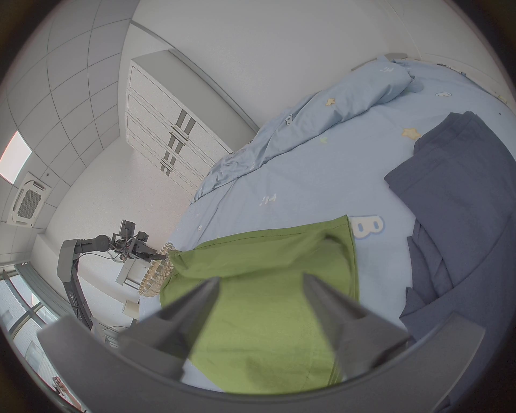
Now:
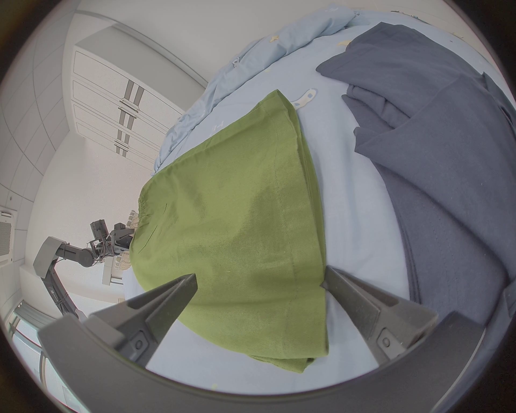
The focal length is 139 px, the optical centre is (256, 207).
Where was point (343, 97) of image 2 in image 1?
[408, 239]
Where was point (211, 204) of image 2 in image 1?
[266, 310]
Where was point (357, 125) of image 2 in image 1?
[411, 284]
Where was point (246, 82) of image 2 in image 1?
[299, 147]
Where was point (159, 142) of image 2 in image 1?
[203, 172]
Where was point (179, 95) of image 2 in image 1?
[227, 133]
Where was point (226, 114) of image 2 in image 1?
[280, 185]
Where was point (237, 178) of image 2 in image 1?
[296, 299]
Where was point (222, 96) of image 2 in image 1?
[273, 154]
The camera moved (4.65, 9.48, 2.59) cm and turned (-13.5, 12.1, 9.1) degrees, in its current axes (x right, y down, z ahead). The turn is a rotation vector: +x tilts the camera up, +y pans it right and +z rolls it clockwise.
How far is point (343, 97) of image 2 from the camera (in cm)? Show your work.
Match in image 1: (408, 239)
Lens distortion: too large to triangulate
Estimated depth ≈ 10.6 cm
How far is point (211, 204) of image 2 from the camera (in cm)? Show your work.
Match in image 1: (266, 310)
Lens distortion: too large to triangulate
Estimated depth ≈ 15.5 cm
